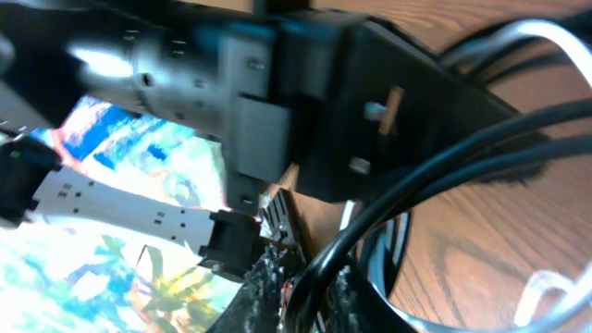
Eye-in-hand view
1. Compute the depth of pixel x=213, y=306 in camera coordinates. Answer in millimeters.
1284 mm.
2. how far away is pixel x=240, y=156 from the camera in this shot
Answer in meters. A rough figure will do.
That's 0.09 m.
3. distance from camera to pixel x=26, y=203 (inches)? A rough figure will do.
It's about 12 in away.
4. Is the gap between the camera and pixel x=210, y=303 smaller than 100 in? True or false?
true
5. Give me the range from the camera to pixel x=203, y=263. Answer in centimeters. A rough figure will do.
It's roughly 38 cm from the lens.
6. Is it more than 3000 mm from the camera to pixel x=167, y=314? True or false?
false
